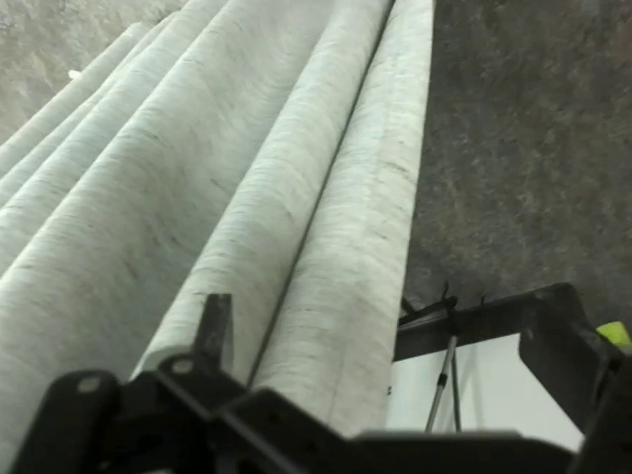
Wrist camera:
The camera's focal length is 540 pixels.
the curtain seen at 152,190 observed depth (cm): 38
lens-to-point at 464,23 distance (cm): 149
the point at 598,366 depth value (cm): 13
the point at 623,122 camera distance (cm): 158
the point at 479,323 depth (from camera) (cm): 207
distance between the point at 510,133 and the curtain seen at 152,190 (cm): 147
